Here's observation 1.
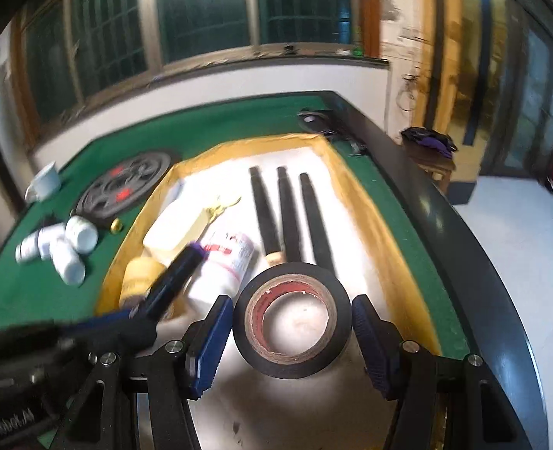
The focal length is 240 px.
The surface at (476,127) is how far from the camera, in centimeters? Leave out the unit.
97.7
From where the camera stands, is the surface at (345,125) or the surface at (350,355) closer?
surface at (350,355)
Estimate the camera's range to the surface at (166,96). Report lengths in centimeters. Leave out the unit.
116.2
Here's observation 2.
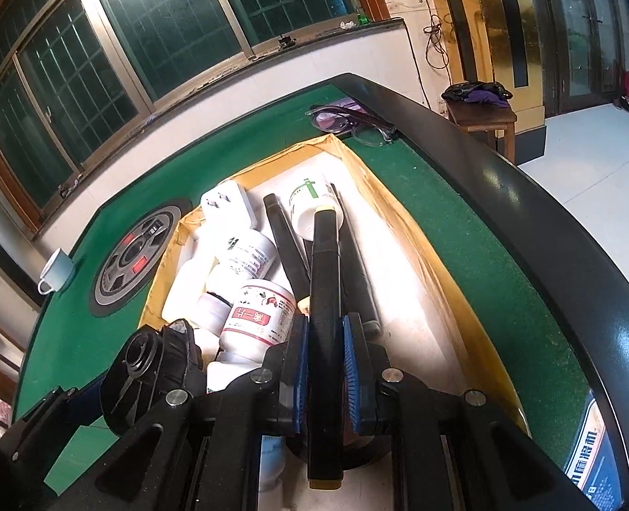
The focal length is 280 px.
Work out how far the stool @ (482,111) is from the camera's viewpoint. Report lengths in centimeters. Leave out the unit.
84.2
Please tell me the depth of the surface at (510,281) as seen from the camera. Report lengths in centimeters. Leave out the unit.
13.7
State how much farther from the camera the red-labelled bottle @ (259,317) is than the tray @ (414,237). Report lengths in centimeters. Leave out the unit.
2.0
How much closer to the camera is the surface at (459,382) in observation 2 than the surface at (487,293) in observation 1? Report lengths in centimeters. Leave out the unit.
2.9
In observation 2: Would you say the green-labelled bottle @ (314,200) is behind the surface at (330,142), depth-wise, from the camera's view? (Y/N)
N.
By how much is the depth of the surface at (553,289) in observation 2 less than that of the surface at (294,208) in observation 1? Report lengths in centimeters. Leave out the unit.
10.5
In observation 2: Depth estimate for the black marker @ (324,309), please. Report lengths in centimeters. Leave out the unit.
12.4
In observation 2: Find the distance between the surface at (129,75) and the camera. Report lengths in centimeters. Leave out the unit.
99.4
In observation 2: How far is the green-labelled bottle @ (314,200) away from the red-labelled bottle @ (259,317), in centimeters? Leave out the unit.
8.0
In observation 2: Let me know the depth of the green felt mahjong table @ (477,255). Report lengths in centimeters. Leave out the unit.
15.8
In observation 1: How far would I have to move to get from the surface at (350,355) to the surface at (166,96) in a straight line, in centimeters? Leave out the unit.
151.8
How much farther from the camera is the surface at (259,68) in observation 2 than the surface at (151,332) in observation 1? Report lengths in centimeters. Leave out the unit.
96.9
